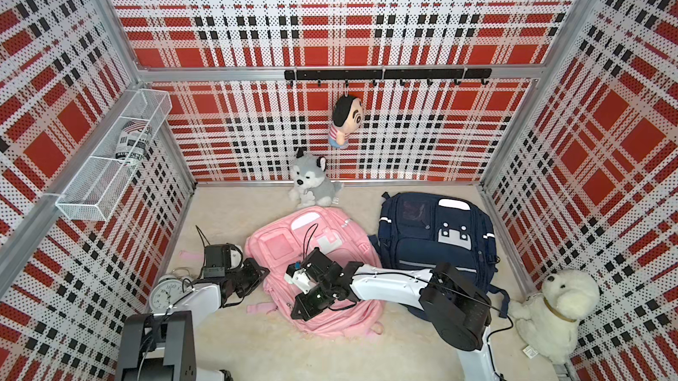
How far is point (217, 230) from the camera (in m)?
1.096
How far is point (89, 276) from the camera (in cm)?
74.6
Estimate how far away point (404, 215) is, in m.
1.070
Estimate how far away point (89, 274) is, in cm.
74.3
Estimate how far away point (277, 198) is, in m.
1.181
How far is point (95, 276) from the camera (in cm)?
76.0
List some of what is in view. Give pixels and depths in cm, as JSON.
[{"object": "striped can in basket", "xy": [132, 143], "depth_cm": 75.0}, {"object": "white wire mesh basket", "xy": [93, 192], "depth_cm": 70.0}]
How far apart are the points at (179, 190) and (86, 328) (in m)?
0.601
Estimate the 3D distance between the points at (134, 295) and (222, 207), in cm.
40.2
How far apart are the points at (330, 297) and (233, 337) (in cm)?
32.2
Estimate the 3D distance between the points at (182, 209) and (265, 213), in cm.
34.7
